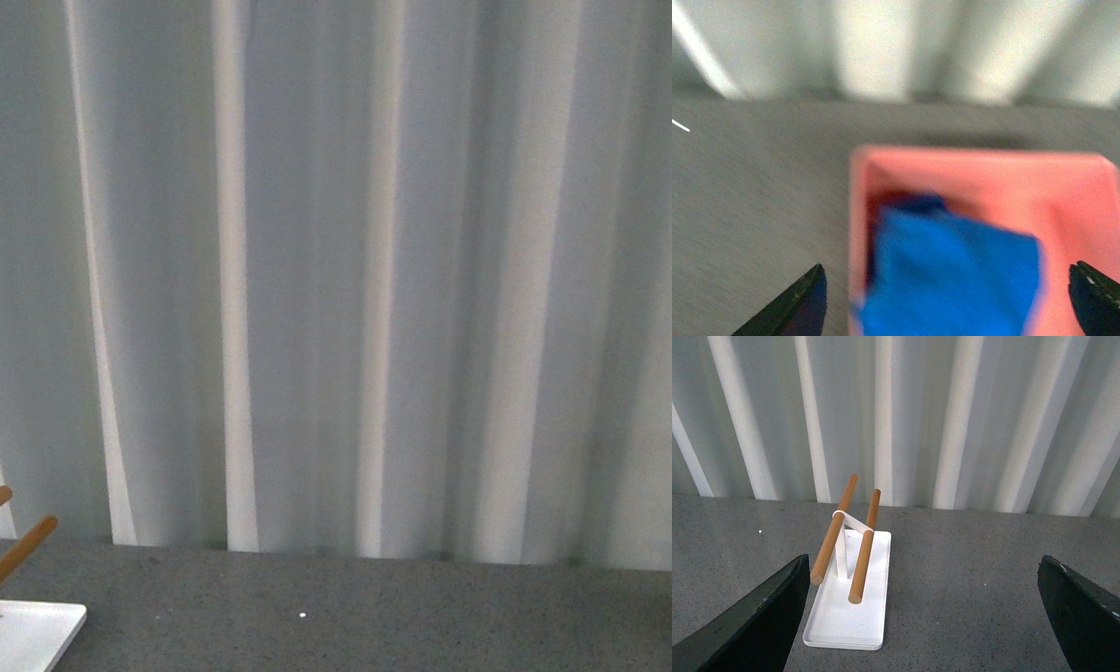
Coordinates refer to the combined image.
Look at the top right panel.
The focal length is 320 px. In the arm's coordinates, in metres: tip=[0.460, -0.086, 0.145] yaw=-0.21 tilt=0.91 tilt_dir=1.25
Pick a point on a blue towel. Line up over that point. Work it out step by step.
Blue towel: at (955, 301)
Where the gripper would land: (895, 303)
Error right in the image ≈ 0.046 m
Error up in the image ≈ 0.003 m
Image right, in the arm's axes = (cos(yaw), sin(yaw)) = (cos(-0.21), sin(-0.21)) = (0.978, -0.208)
Image up, in the arm's axes = (-sin(yaw), cos(yaw)) = (0.208, 0.978)
Move = error right * image right + error up * image up = 0.046 * (0.978, -0.208) + 0.003 * (0.208, 0.978) = (0.046, -0.007) m
Goal = tip + move = (0.460, -0.086) + (0.046, -0.007) = (0.506, -0.093) m
Length of the move = sqrt(0.046^2 + (-0.007)^2) = 0.047 m
Already lined up (within 0.02 m)? 0.047 >= 0.02, so no
